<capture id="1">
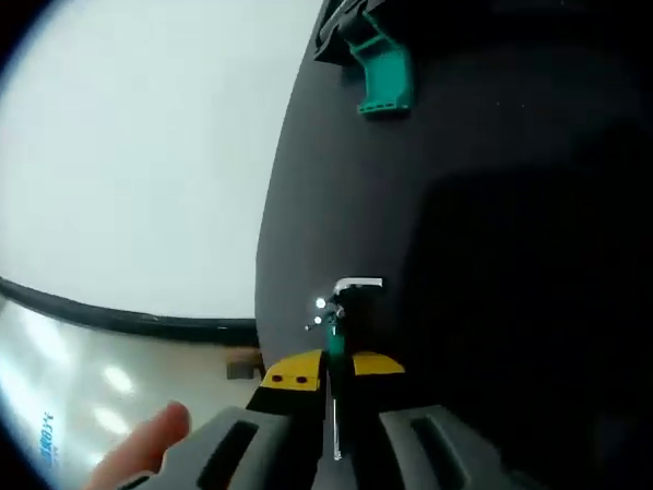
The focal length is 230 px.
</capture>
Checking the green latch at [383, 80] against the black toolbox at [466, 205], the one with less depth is the black toolbox.
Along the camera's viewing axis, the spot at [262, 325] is 40.7 cm out.
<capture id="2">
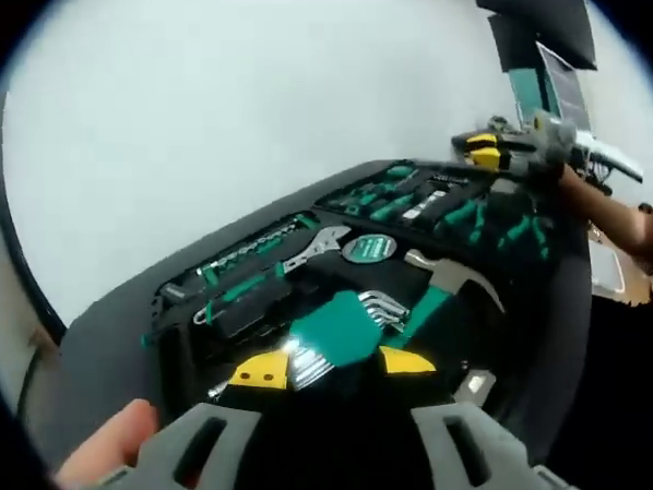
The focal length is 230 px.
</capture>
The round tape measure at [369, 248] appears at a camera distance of 22.6 cm.
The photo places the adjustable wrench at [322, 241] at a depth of 26.7 cm.
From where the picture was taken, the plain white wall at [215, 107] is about 46.2 cm away.
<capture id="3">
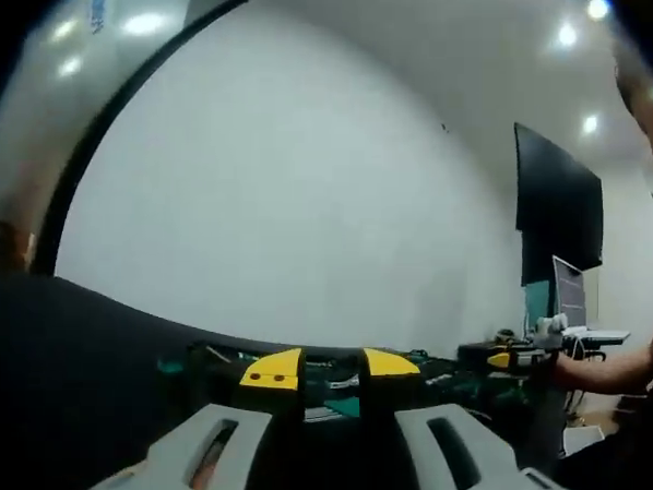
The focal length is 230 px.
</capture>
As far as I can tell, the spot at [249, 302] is 60.4 cm from the camera.
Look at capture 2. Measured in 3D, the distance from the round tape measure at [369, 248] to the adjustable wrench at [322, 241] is 6.2 cm.
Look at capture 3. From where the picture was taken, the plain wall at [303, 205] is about 73.0 cm away.
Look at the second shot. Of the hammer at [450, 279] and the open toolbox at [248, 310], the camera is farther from the open toolbox.
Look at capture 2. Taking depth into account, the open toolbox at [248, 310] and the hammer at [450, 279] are 17.0 cm apart.
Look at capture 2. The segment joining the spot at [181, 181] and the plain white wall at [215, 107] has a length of 20.6 cm.
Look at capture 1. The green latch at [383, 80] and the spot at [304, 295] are 18.2 cm apart.
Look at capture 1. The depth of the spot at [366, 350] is 11.5 cm.
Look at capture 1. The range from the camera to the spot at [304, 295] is 21.0 cm.
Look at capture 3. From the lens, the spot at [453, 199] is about 127.8 cm away.
